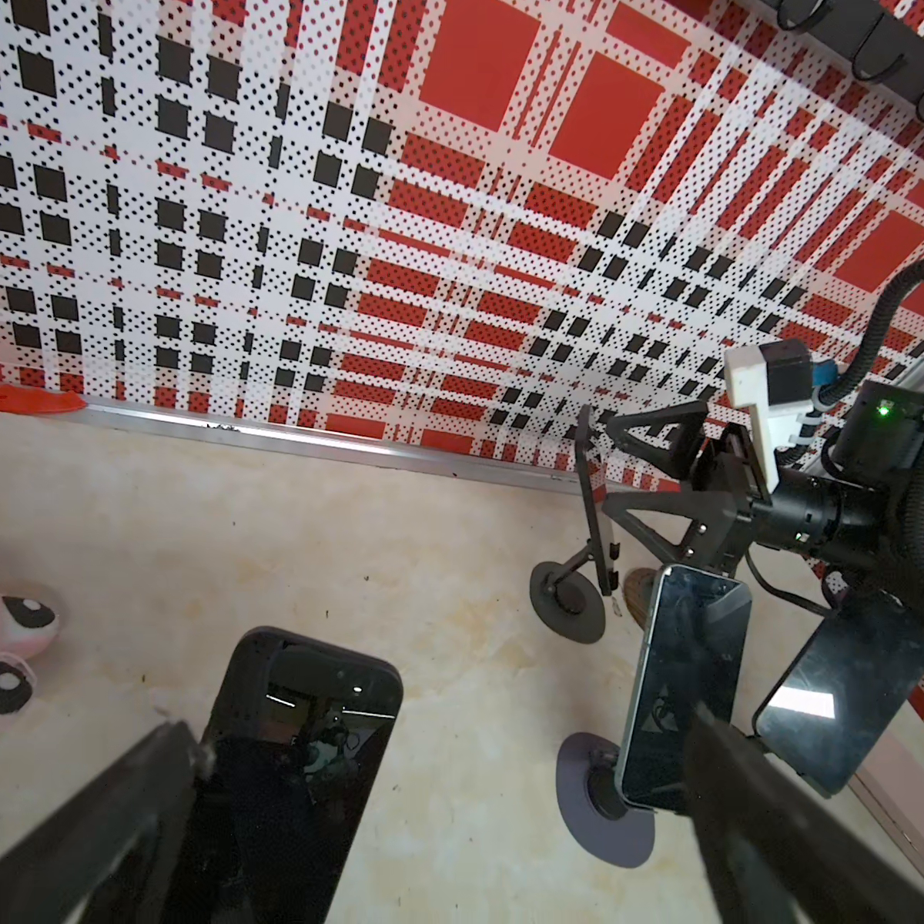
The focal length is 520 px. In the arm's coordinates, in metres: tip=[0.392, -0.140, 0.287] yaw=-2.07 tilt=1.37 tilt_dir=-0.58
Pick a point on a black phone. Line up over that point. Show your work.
Black phone: pixel (307, 704)
Going straight down, the gripper lands: below the image
Gap right in the image ≈ -0.011 m
Gap up in the image ≈ 0.064 m
Image right, in the arm's axes = (cos(yaw), sin(yaw)) = (cos(-2.07), sin(-2.07)) = (-0.479, -0.878)
Image up, in the arm's axes = (-sin(yaw), cos(yaw)) = (0.878, -0.479)
Move = gap right × image right + gap up × image up = -0.011 × (-0.479, -0.878) + 0.064 × (0.878, -0.479) = (0.061, -0.021) m
New position = tip + move = (0.392, -0.140) + (0.061, -0.021) = (0.453, -0.161) m
Length of the move = √(0.061² + (-0.021)²) = 0.065 m
Lined up before the move (within 0.02 m)? 0.065 ≥ 0.02, so no
